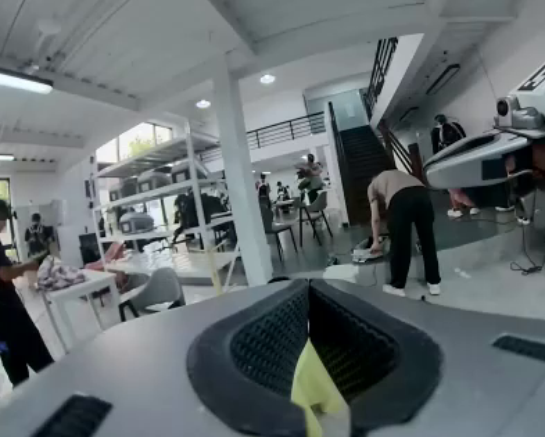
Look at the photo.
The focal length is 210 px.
Query: Find the distance between the point at (426, 235) and the camera. (in centimeters)
Result: 162 centimetres.
Query: Estimate the camera's range to the point at (229, 53). (in centimeters)
Result: 196 centimetres.
Query: Work out whether the point at (124, 115) or the point at (185, 47) is the more distant one.
Result: The point at (124, 115).
